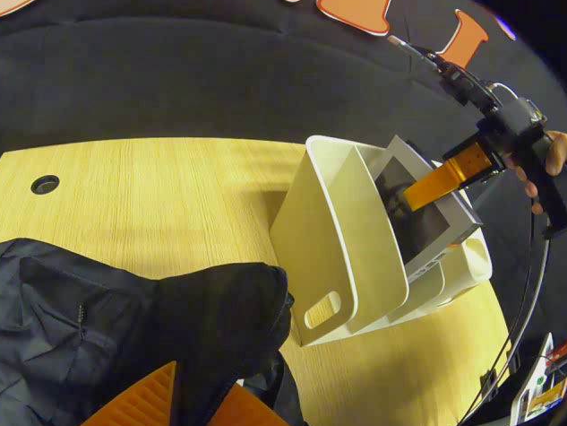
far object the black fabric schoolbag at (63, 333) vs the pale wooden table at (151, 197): pale wooden table
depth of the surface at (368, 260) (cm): 39.4
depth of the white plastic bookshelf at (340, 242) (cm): 32.1
